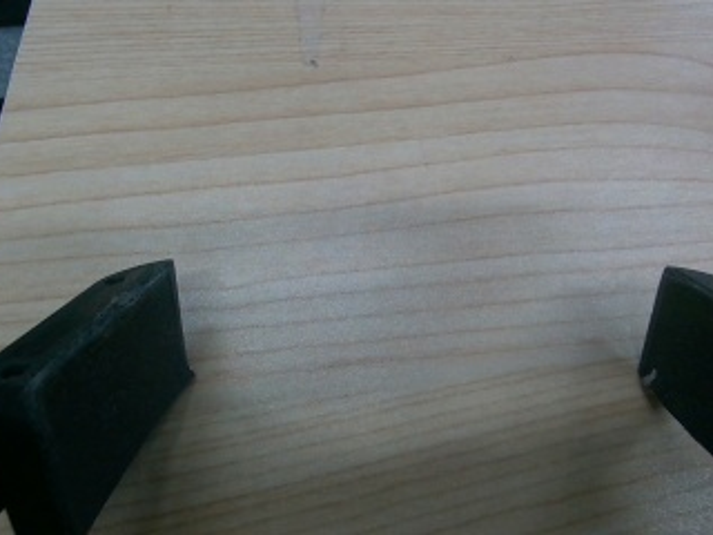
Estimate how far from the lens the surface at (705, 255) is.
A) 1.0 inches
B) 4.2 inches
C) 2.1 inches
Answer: B
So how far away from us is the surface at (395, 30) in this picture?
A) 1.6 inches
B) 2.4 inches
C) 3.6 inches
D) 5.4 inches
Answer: D
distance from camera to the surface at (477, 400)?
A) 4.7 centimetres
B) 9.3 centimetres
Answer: B
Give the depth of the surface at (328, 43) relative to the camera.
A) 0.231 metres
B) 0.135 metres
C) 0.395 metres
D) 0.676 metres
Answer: B
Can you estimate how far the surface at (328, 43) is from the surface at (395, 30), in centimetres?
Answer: 2.0 centimetres.
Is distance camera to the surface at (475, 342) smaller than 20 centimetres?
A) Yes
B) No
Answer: A
